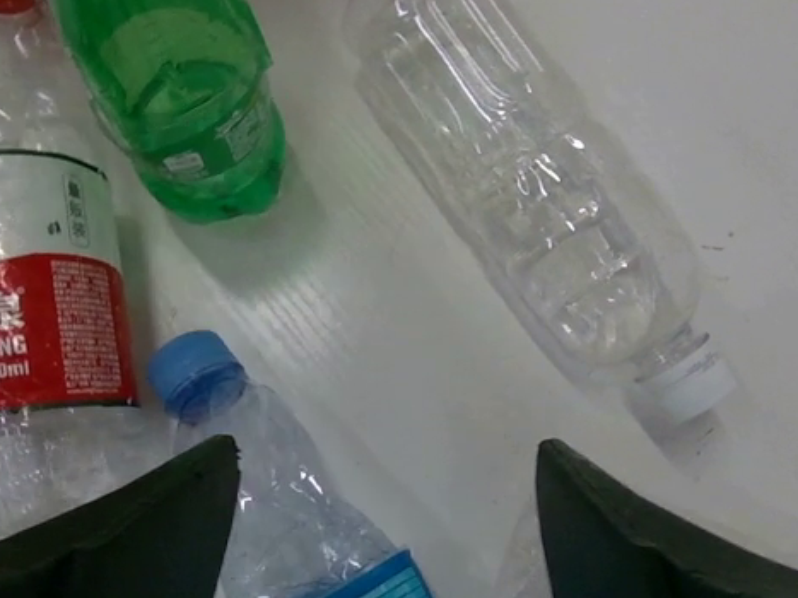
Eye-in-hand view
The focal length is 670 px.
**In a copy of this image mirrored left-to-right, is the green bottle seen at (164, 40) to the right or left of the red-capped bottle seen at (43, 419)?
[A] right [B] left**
B

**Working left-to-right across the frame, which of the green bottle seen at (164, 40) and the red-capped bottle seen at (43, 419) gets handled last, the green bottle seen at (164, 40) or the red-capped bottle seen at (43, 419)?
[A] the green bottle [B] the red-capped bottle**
A

